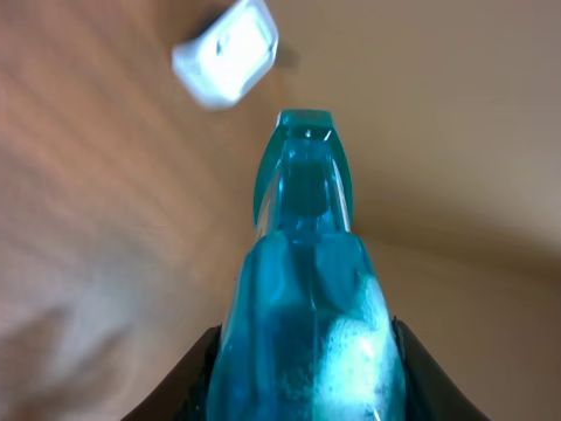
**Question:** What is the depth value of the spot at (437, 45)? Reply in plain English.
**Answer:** Along the camera's viewing axis, the spot at (437, 45) is 0.505 meters out.

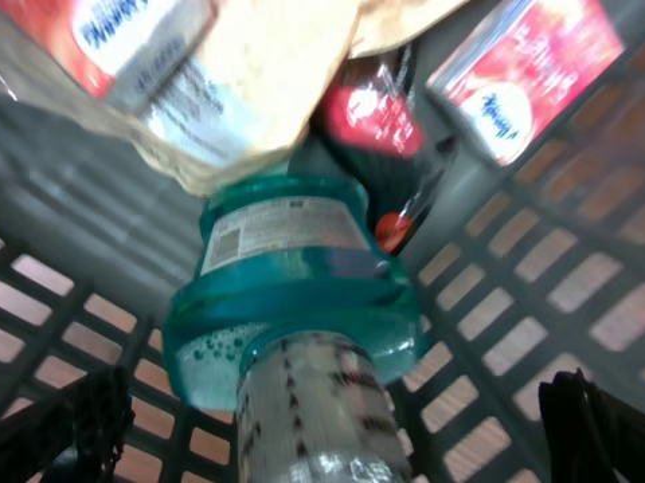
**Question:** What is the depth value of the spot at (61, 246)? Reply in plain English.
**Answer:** Along the camera's viewing axis, the spot at (61, 246) is 0.222 meters out.

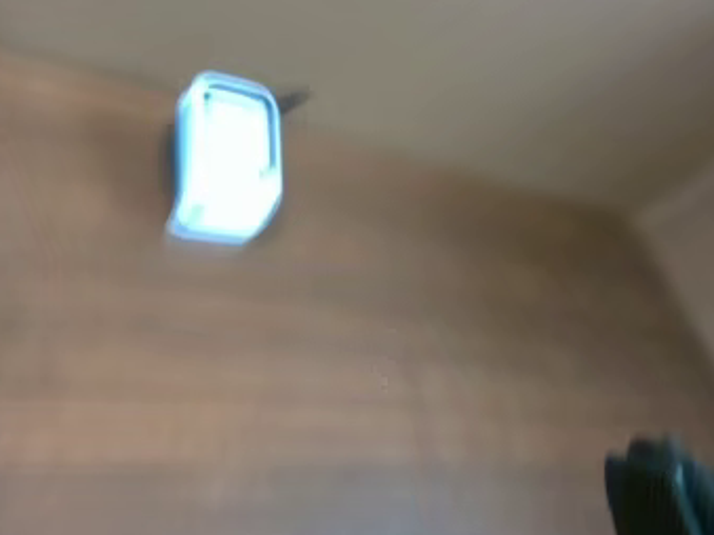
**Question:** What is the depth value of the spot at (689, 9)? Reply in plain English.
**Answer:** Along the camera's viewing axis, the spot at (689, 9) is 0.766 meters out.

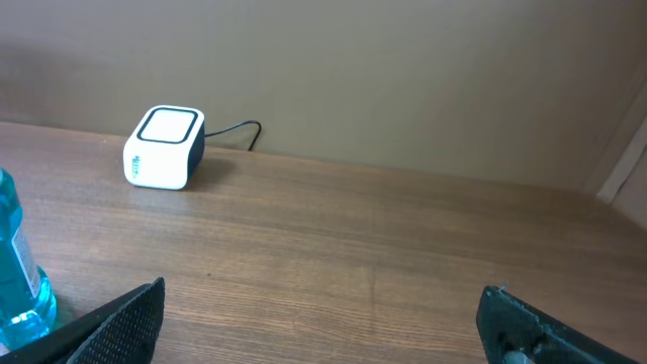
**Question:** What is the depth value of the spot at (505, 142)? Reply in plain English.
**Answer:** Along the camera's viewing axis, the spot at (505, 142) is 0.613 meters out.

